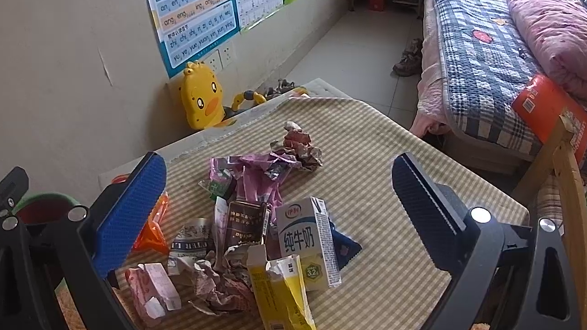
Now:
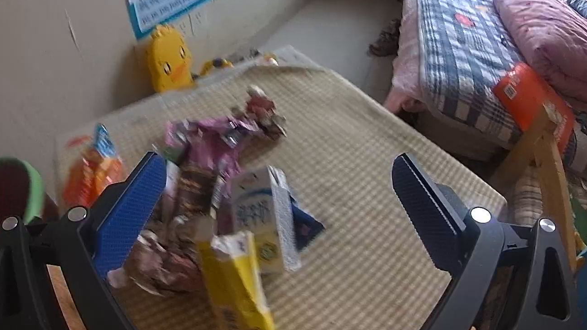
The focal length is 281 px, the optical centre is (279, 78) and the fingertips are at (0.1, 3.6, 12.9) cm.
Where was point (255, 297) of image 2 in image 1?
[304, 311]
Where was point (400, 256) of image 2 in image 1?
[430, 269]
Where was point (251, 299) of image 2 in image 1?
[300, 313]
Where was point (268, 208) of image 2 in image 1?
[312, 234]
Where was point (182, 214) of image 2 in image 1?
[234, 244]
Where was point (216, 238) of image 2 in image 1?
[268, 262]
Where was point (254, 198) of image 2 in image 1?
[299, 226]
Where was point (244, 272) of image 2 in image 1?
[294, 290]
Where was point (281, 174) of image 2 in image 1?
[322, 203]
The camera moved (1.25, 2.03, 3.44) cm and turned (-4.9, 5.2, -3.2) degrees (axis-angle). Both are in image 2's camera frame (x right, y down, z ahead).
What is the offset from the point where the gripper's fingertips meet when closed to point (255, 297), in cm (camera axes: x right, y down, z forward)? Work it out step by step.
Same point in image 1: (304, 311)
Lens distortion: too large to triangulate
Depth by eye ≈ 17.5 cm
Right of the camera ≈ -1.9 cm
Down from the camera ≈ 17.7 cm
From the fingertips = (right, down, depth) − fingertips = (-1.9, 17.7, 17.5) − (0.1, 3.6, 12.9) = (-2.0, 14.1, 4.6) cm
Would closing now pinch that exact spot? no
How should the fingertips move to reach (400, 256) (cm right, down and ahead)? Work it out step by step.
Same point in image 1: (430, 269)
Lens distortion: too large to triangulate
Depth by eye ≈ 25.8 cm
Right of the camera ≈ 14.2 cm
Down from the camera ≈ 20.8 cm
From the fingertips = (right, down, depth) − fingertips = (14.2, 20.8, 25.8) − (0.1, 3.6, 12.9) = (14.1, 17.2, 12.9) cm
Would closing now pinch that exact spot? no
